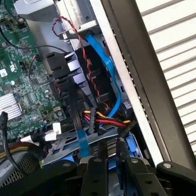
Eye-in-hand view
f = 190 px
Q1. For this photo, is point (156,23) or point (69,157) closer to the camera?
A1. Point (69,157).

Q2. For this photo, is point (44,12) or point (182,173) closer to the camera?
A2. Point (182,173).

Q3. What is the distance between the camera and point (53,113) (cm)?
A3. 35.5 centimetres.

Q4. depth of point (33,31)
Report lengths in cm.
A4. 35.0 centimetres.

